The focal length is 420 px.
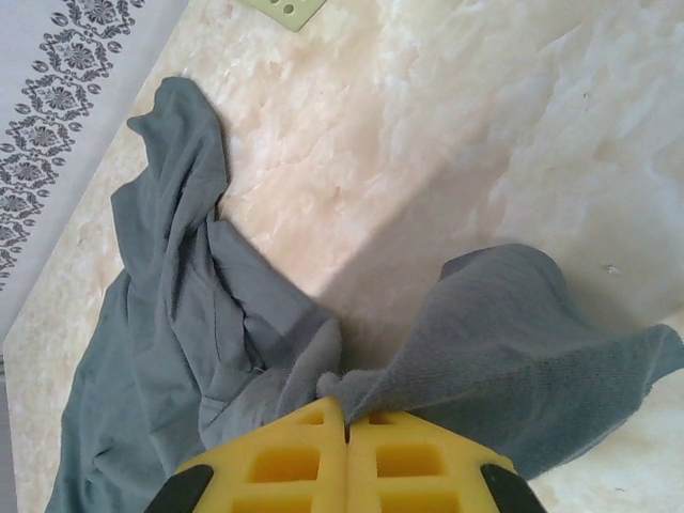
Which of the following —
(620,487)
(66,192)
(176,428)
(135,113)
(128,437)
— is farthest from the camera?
(66,192)

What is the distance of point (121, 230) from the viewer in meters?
0.474

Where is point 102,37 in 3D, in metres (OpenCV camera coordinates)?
(-0.273, -0.253, 0.472)

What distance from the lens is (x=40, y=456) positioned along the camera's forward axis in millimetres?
595

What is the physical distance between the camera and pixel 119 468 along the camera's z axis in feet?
1.395

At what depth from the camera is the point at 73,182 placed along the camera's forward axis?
58.8 centimetres

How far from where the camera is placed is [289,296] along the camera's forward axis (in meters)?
0.316

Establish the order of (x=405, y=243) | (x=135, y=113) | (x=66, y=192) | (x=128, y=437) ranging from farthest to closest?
(x=66, y=192), (x=135, y=113), (x=128, y=437), (x=405, y=243)

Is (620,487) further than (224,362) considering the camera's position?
No

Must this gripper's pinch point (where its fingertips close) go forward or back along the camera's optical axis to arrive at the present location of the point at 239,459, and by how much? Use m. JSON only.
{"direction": "back", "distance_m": 0.028}

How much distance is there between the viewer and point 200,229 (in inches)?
15.31

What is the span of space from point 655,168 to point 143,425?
1.529 ft

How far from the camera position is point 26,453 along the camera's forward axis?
629 millimetres

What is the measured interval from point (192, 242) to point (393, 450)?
35.9cm

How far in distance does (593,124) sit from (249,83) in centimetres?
29.0

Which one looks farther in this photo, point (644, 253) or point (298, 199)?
point (298, 199)

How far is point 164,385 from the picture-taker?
0.382 meters

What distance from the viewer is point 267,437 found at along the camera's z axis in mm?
72

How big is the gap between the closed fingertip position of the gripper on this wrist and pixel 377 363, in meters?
0.180

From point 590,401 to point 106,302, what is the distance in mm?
501

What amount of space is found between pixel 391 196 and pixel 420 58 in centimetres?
9.2

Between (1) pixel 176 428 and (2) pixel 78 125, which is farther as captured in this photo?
(2) pixel 78 125

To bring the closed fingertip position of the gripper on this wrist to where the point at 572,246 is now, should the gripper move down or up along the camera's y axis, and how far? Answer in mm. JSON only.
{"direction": "up", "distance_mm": 43}

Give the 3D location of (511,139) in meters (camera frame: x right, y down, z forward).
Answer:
(0.094, -0.067, 0.232)

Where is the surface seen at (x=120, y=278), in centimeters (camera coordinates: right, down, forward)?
(-25.4, 2.0, 47.8)

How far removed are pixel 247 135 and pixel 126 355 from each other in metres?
0.277

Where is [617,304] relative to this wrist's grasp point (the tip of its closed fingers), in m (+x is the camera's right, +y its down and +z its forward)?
(0.127, -0.015, 0.100)
